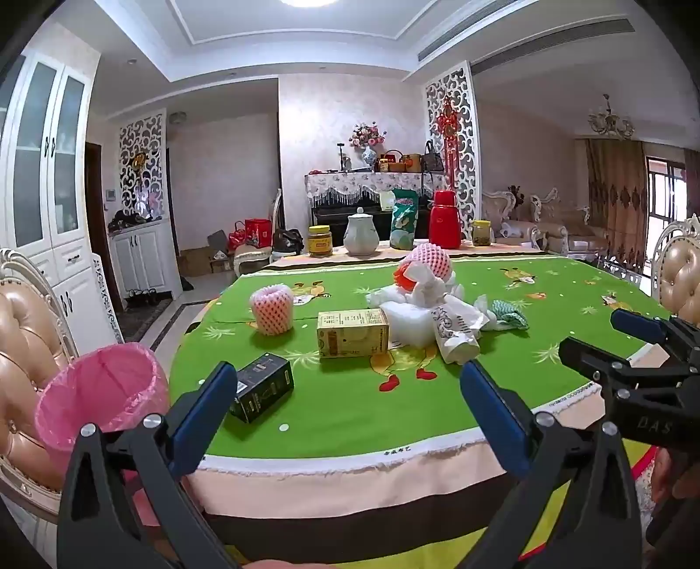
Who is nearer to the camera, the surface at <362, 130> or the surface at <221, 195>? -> The surface at <362, 130>
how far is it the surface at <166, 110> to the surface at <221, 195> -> About 165 centimetres
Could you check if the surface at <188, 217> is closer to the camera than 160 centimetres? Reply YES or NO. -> NO
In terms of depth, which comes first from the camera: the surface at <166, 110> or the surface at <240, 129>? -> The surface at <166, 110>
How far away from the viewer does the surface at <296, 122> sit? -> About 254 centimetres
